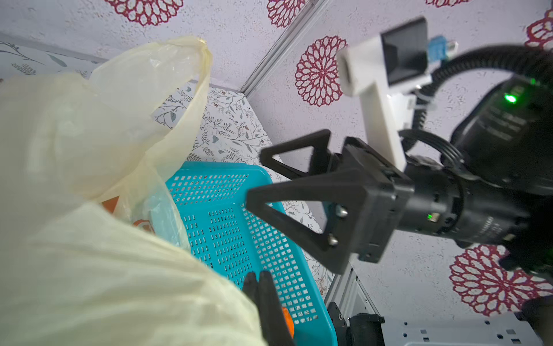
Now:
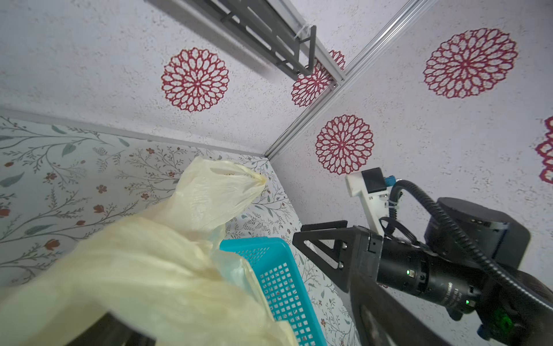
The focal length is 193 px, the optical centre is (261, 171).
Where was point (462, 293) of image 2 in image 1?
moved
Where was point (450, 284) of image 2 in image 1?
moved
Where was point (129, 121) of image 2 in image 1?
[61, 35]
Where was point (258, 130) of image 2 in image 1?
[230, 58]
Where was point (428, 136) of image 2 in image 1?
hidden
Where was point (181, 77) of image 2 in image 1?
out of view
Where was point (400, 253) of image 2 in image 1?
moved
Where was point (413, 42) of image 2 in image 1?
out of view
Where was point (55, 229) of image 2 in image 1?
out of view
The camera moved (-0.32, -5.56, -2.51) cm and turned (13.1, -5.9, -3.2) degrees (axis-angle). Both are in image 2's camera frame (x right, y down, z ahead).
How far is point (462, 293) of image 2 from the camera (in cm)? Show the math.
In image 1: it moved, so can't triangulate
Depth by eye ≈ 20.6 cm
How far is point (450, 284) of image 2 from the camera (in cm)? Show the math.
In image 1: it moved, so can't triangulate
Depth by eye ≈ 20.9 cm
